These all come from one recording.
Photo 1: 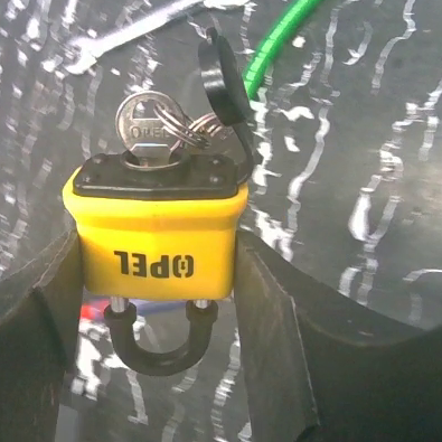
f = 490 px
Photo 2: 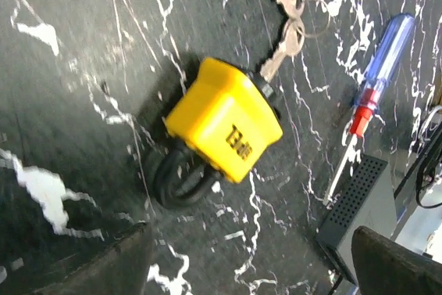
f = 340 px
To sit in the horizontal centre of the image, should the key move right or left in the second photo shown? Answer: left
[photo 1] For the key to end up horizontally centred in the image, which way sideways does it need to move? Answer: right
